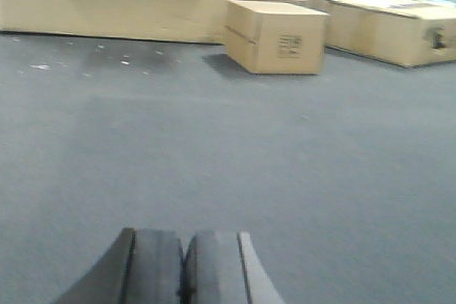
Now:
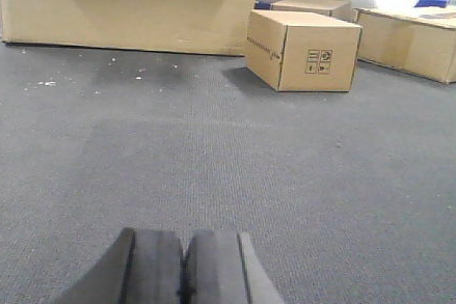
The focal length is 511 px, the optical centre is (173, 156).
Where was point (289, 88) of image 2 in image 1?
[263, 71]
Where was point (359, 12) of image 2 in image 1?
[329, 3]
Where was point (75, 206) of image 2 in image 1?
[73, 165]
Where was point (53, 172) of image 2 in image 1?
[52, 139]
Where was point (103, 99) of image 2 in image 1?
[93, 80]
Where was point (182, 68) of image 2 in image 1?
[165, 54]
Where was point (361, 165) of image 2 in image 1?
[324, 133]
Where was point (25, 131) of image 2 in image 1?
[24, 106]
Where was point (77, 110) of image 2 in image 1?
[69, 90]
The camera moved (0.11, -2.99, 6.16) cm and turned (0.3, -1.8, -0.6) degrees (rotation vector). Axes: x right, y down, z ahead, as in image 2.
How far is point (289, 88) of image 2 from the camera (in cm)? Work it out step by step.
Match in image 1: (263, 71)
Lens distortion: small
With the camera's turn undone = (263, 71) rotated by (-0.3, 1.8, 0.6) degrees = (280, 74)
Disparity in y = 74 - 88 = -14 px
Pixels from centre = 74 - 156 = -82 px
Depth = (focal length × move down - pixels from centre × move ahead) / disparity = (511 × (-2.99) - (-82) × 6.16) / (-14) = (-1527.89 - (-505.12)) / (-14) = -1022.77 / (-14) = 73.1 cm
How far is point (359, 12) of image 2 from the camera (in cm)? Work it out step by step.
Match in image 1: (329, 3)
Lens distortion: small
With the camera's turn undone = (329, 3) rotated by (-0.3, 1.8, 0.6) degrees = (348, 6)
Disparity in x = 348 - 359 = -11 px
Pixels from centre = 348 - 173 = 175 px
Depth = (focal length × move right - pixels from centre × move ahead) / disparity = (511 × 0.11 - 175 × 6.16) / (-11) = (56.21 - 1078) / (-11) = -1021.79 / (-11) = 92.9 cm
